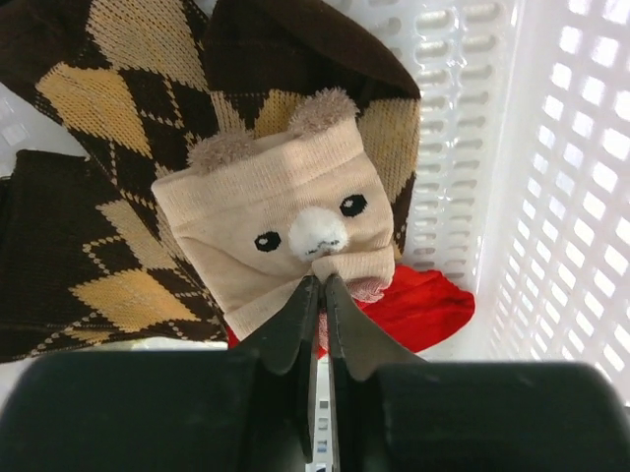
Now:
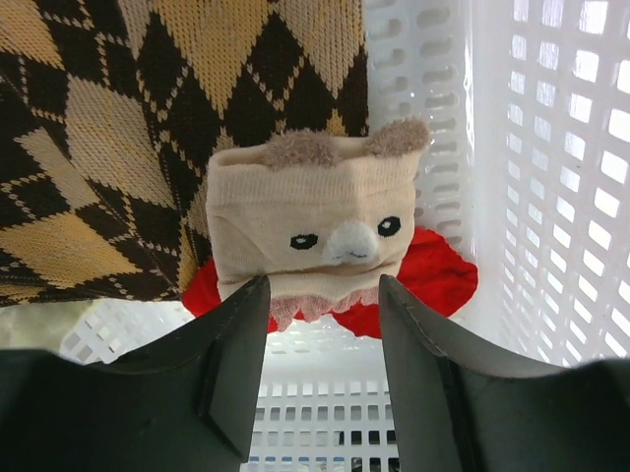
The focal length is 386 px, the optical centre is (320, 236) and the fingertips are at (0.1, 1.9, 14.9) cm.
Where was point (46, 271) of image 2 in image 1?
[118, 319]
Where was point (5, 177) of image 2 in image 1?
[86, 239]
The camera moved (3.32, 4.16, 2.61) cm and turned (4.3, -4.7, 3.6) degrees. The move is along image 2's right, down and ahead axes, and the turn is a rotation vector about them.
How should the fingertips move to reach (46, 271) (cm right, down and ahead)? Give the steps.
Same point in image 1: (118, 319)
Lens distortion: small
Corrected for the turn = (118, 319) rotated by (-4.3, 4.7, -3.6) degrees = (160, 357)
Shift in x = 160 − 46 = 114 px
Pixels from centre = 160 − 320 = -160 px
Depth = (focal length × move right − pixels from centre × move ahead) ÷ shift = (386 × 3.32 − (-160) × 2.61) ÷ 114 = (1281.52 − (-417.6)) ÷ 114 = 1699.12 ÷ 114 = 14.9 cm
Right of the camera = (x − centre x) × depth ÷ focal length = (46 − 320) × 14.9 ÷ 386 = -10.6 cm
Down from the camera = (y − centre y) × depth ÷ focal length = (271 − 236) × 14.9 ÷ 386 = 1.4 cm
From the fingertips = (right, down, depth) − fingertips = (-10.6, 1.4, 14.9) − (0.1, 1.9, 14.9) = (-10.7, -0.5, 0.0) cm
Between the fingers? no
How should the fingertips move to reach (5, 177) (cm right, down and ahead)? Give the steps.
Same point in image 1: (86, 239)
Lens distortion: small
Corrected for the turn = (86, 239) rotated by (-4.3, 4.7, -3.6) degrees = (128, 280)
Shift in x = 128 − 5 = 123 px
Pixels from centre = 128 − 320 = -192 px
Depth = (focal length × move right − pixels from centre × move ahead) ÷ shift = (386 × 3.32 − (-192) × 2.61) ÷ 123 = (1281.52 − (-501.12)) ÷ 123 = 1782.64 ÷ 123 = 14.5 cm
Right of the camera ≈ -12.0 cm
Down from the camera ≈ -2.3 cm
From the fingertips = (right, down, depth) − fingertips = (-12.0, -2.3, 14.5) − (0.1, 1.9, 14.9) = (-12.1, -4.2, -0.4) cm
Between the fingers? no
